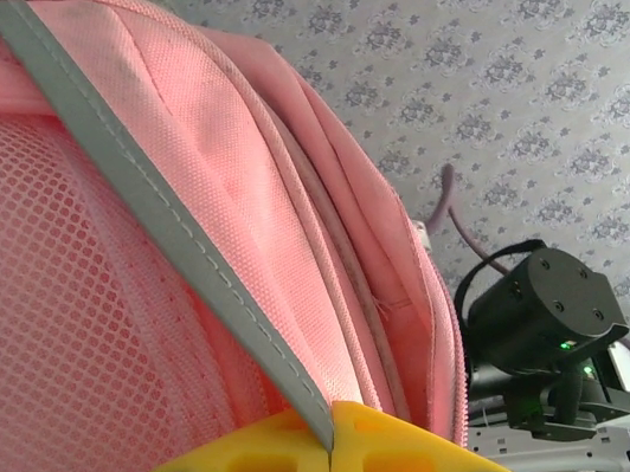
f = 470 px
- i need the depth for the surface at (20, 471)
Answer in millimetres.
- Close to 86 millimetres.
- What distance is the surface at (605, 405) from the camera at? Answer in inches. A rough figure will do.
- That's 12 inches.
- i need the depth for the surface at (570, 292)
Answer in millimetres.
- That's 251 millimetres.
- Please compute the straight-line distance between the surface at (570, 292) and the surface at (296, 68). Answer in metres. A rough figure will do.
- I get 0.57 metres.
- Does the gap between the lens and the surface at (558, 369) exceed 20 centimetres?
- yep
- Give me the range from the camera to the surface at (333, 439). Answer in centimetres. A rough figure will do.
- Roughly 7 centimetres.
